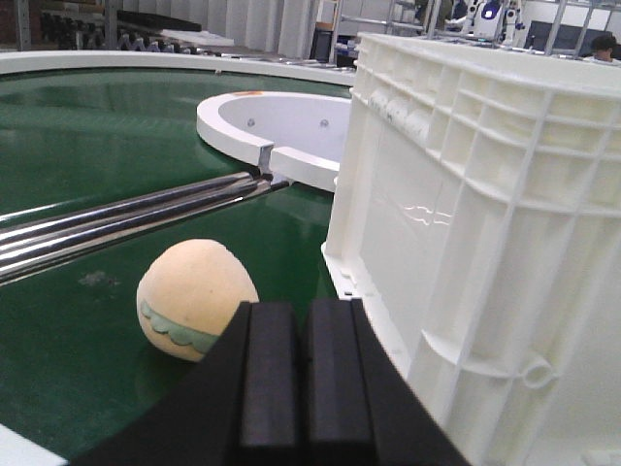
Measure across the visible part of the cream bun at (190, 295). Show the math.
Real size ≈ 7.6 cm
Edge pixels: (149, 339), (232, 254)
Size in pixels = √((232 − 149)² + (339 − 254)²) = 119 px
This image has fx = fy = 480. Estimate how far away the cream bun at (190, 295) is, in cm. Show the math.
Depth = focal length × real size / size in pixels = 480 × 7.6 / 119 = 30.7 cm
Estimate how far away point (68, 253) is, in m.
0.441
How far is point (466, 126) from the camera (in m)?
0.234
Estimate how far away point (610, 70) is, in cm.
43.2
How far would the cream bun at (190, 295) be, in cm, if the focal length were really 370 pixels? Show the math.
Depth = focal length × real size / size in pixels = 370 × 7.6 / 119 = 23.6 cm
